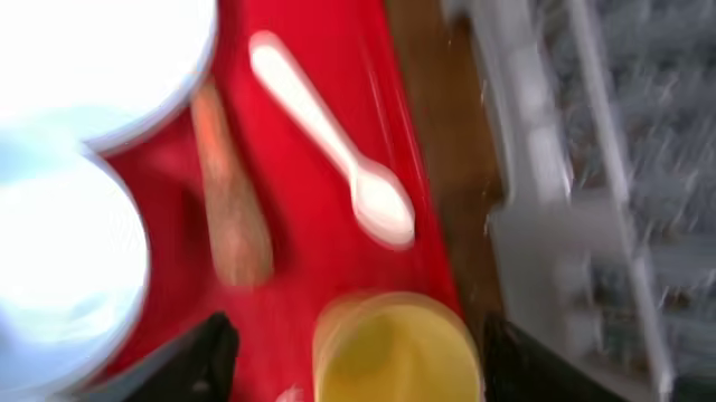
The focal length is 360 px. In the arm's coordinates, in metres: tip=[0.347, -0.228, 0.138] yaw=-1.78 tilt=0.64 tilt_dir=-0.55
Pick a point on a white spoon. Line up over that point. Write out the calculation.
White spoon: pixel (333, 132)
Going straight down, the gripper lands at: (302, 285)
Offset right in the picture ≈ 0.016 m
Offset up in the picture ≈ 0.098 m
Picture right, in the arm's axes = (cos(yaw), sin(yaw)) = (cos(-1.78), sin(-1.78)) = (-0.208, -0.978)
Picture up, in the arm's axes = (-sin(yaw), cos(yaw)) = (0.978, -0.208)
Move = offset right × picture right + offset up × picture up = 0.016 × (-0.208, -0.978) + 0.098 × (0.978, -0.208) = (0.093, -0.036) m
Target = tip + move = (0.347, -0.228) + (0.093, -0.036) = (0.440, -0.264) m
Distance to move = √(0.093² + (-0.036)²) = 0.100 m
Already lined up (within 0.02 m)? 0.100 ≥ 0.02, so no
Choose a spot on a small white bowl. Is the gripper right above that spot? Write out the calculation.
Small white bowl: pixel (56, 268)
Going straight down, the gripper lands at: (302, 285)
Offset right in the picture ≈ -0.135 m
Offset up in the picture ≈ 0.010 m
Picture right, in the arm's axes = (cos(yaw), sin(yaw)) = (cos(-1.78), sin(-1.78)) = (-0.208, -0.978)
Picture up, in the arm's axes = (-sin(yaw), cos(yaw)) = (0.978, -0.208)
Move = offset right × picture right + offset up × picture up = -0.135 × (-0.208, -0.978) + 0.010 × (0.978, -0.208) = (0.038, 0.130) m
Target = tip + move = (0.347, -0.228) + (0.038, 0.130) = (0.385, -0.098) m
Distance to move = √(0.038² + 0.130²) = 0.135 m
Lined up (within 0.02 m)? 0.135 ≥ 0.02, so no
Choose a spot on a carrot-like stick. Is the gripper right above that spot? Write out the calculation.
Carrot-like stick: pixel (229, 192)
Going straight down, the gripper lands at: (302, 285)
Offset right in the picture ≈ -0.044 m
Offset up in the picture ≈ 0.053 m
Picture right, in the arm's axes = (cos(yaw), sin(yaw)) = (cos(-1.78), sin(-1.78)) = (-0.208, -0.978)
Picture up, in the arm's axes = (-sin(yaw), cos(yaw)) = (0.978, -0.208)
Move = offset right × picture right + offset up × picture up = -0.044 × (-0.208, -0.978) + 0.053 × (0.978, -0.208) = (0.061, 0.032) m
Target = tip + move = (0.347, -0.228) + (0.061, 0.032) = (0.408, -0.196) m
Distance to move = √(0.061² + 0.032²) = 0.069 m
Lined up (within 0.02 m)? 0.069 ≥ 0.02, so no
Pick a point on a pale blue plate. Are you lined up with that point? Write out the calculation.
Pale blue plate: pixel (101, 56)
Going straight down, the gripper lands at: (302, 285)
Offset right in the picture ≈ -0.123 m
Offset up in the picture ≈ 0.133 m
Picture right, in the arm's axes = (cos(yaw), sin(yaw)) = (cos(-1.78), sin(-1.78)) = (-0.208, -0.978)
Picture up, in the arm's axes = (-sin(yaw), cos(yaw)) = (0.978, -0.208)
Move = offset right × picture right + offset up × picture up = -0.123 × (-0.208, -0.978) + 0.133 × (0.978, -0.208) = (0.156, 0.093) m
Target = tip + move = (0.347, -0.228) + (0.156, 0.093) = (0.503, -0.135) m
Distance to move = √(0.156² + 0.093²) = 0.182 m
Lined up (within 0.02 m)? 0.182 ≥ 0.02, so no
